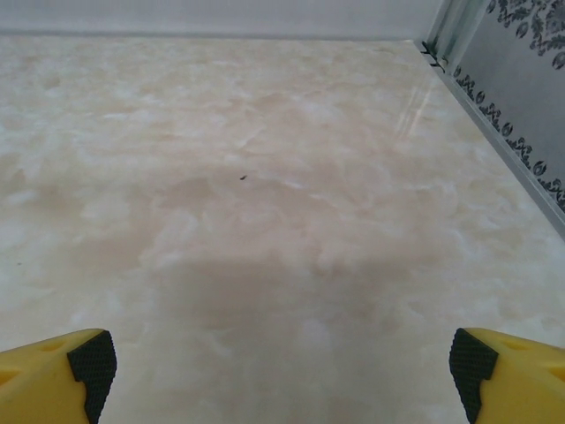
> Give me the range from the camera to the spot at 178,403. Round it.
16 centimetres
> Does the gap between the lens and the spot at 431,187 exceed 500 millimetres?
no
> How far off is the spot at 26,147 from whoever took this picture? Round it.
25 centimetres
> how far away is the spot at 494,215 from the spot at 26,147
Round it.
34 centimetres
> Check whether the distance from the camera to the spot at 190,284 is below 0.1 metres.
no
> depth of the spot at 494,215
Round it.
25 centimetres
